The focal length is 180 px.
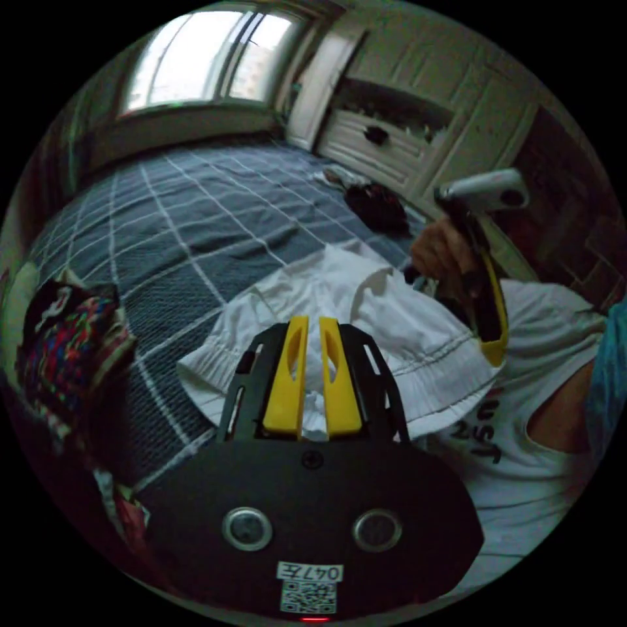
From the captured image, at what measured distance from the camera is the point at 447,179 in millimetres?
998

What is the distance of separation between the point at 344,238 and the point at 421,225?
100.5 cm

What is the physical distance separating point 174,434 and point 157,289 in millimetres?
308

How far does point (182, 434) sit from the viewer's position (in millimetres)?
207

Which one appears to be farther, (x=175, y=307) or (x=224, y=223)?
(x=224, y=223)

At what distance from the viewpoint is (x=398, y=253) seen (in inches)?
32.25

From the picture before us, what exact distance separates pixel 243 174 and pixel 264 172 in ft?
0.492

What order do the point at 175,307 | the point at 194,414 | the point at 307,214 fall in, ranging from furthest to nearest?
the point at 307,214 → the point at 175,307 → the point at 194,414

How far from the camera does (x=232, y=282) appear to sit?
401 millimetres

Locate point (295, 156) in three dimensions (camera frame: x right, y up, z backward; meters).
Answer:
(-0.193, 1.553, -1.348)

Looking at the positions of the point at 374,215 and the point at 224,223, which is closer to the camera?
the point at 224,223

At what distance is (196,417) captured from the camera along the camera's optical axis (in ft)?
0.759

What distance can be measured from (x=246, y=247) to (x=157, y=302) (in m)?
0.286

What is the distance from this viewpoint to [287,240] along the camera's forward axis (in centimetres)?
57.1

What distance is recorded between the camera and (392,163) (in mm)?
1193

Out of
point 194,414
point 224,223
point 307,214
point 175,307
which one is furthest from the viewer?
point 307,214

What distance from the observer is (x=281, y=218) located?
2.114 feet

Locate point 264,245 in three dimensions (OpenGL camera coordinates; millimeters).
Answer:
(-153, 219, -516)

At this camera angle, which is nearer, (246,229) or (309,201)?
(246,229)

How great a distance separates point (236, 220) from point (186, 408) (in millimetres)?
582

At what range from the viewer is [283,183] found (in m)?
0.880

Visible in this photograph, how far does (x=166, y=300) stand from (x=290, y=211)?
1.977 feet

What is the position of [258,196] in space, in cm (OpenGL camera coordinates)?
(-26.0, 56.1, -71.1)
